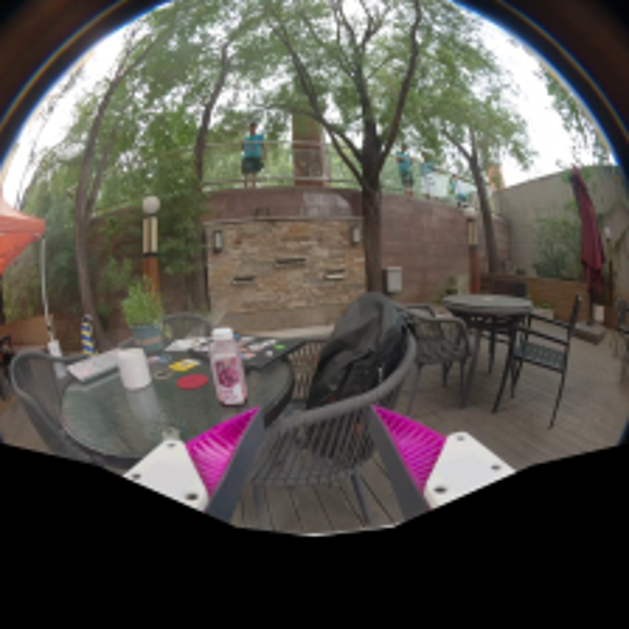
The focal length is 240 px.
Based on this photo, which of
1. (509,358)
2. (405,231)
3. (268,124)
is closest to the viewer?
(509,358)

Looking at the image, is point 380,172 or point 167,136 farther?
point 380,172

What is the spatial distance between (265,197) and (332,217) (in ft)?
3.612

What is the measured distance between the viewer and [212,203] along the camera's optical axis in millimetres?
3132

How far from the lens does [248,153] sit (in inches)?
125.10

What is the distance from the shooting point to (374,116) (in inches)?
121.81

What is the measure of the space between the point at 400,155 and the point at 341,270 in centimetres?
269.3

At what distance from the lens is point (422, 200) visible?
413.2cm

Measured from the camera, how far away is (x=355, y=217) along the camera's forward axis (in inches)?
148.19

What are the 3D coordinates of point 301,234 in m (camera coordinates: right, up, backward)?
(-0.214, 1.182, -3.558)

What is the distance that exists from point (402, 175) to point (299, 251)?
2576 mm

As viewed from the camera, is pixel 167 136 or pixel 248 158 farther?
pixel 248 158

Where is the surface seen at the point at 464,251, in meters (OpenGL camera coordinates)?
(3.322, 1.382, -4.629)

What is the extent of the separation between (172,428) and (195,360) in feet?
1.293

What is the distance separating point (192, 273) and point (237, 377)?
303.2 cm

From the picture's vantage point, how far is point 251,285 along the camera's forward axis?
3.464 m

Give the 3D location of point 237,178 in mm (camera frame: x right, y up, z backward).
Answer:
(-1205, 2063, -3208)

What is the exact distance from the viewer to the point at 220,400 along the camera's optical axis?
43.7 centimetres

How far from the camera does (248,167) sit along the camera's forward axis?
10.602 ft

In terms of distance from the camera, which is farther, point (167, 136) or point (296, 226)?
point (296, 226)

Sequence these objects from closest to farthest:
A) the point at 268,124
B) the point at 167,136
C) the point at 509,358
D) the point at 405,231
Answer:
the point at 509,358
the point at 167,136
the point at 268,124
the point at 405,231

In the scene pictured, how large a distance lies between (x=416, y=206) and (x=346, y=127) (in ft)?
6.534

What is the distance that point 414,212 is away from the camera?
411.3cm
